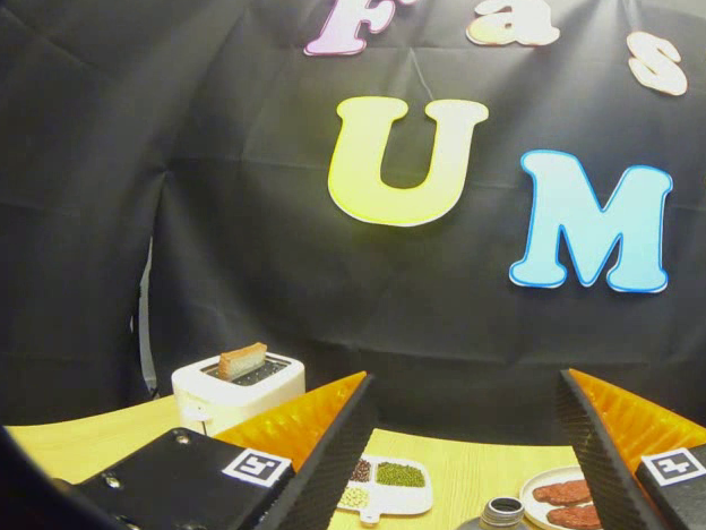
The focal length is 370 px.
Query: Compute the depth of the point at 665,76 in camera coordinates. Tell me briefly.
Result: It's 55.3 centimeters away.
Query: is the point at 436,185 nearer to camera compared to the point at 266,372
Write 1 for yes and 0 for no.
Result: 0
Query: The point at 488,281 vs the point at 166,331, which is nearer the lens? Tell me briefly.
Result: Pretty sure it's the point at 488,281.
